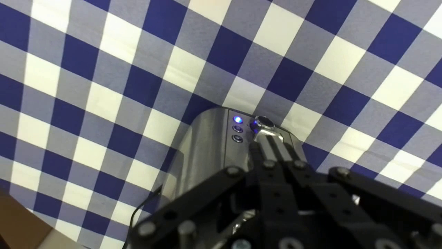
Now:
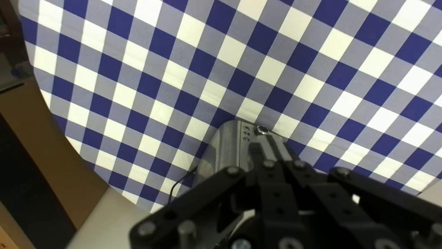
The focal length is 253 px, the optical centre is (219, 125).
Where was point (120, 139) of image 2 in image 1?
[43, 145]
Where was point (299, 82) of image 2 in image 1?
[325, 51]
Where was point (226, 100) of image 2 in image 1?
[205, 81]
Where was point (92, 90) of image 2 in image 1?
out of view
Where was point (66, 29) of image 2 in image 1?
out of view
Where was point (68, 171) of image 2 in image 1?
hidden
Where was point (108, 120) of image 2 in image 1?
[21, 115]
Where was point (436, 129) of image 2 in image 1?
out of view
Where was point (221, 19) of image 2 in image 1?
out of view
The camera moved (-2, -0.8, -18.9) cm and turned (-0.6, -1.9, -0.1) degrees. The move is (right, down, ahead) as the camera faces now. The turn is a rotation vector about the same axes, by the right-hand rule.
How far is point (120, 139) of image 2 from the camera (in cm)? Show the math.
Same point in image 1: (43, 145)
Lens distortion: small
Corrected for the turn = (43, 145) rotated by (0.6, 1.9, 0.1) degrees = (55, 142)
Disparity in x = 55 - 120 = -65 px
Pixels from centre = 55 - 219 = -164 px
Depth = (focal length · move right - pixels from centre · move ahead) / disparity = (253 · (-2) - (-164) · (-18.9)) / (-65) = (-506 - 3099.6) / (-65) = -3605.6 / (-65) = 55.5 cm
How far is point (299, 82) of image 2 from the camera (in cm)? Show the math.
Same point in image 1: (325, 51)
Lens distortion: small
Corrected for the turn = (325, 51) rotated by (0.6, 1.9, 0.1) degrees = (335, 47)
Disparity in x = 335 - 299 = 36 px
Pixels from centre = 335 - 219 = 116 px
Depth = (focal length · move right - pixels from centre · move ahead) / disparity = (253 · (-2) - 116 · (-18.9)) / 36 = (-506 - (-2192.4)) / 36 = 1686.4 / 36 = 46.8 cm
